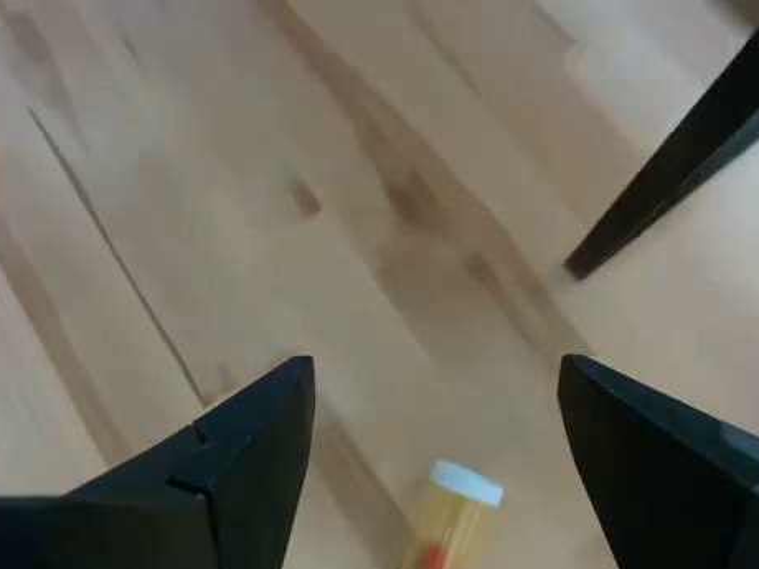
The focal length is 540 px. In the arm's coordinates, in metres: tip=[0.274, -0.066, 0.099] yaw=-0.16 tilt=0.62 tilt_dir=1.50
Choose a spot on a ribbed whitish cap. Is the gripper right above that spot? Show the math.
Ribbed whitish cap: pixel (462, 480)
Going straight down, the gripper lands at: (442, 405)
Offset right in the picture ≈ 0.008 m
Offset up in the picture ≈ -0.028 m
Picture right, in the arm's axes = (cos(yaw), sin(yaw)) = (cos(-0.16), sin(-0.16)) = (0.987, -0.159)
Picture up, in the arm's axes = (-sin(yaw), cos(yaw)) = (0.159, 0.987)
Move = offset right × picture right + offset up × picture up = 0.008 × (0.987, -0.159) + (-0.028) × (0.159, 0.987) = (0.003, -0.029) m
Goal = tip + move = (0.274, -0.066) + (0.003, -0.029) = (0.277, -0.095) m
Length of the move = √(0.003² + (-0.029)²) = 0.029 m
Lined up (within 0.02 m)? 0.029 ≥ 0.02, so no
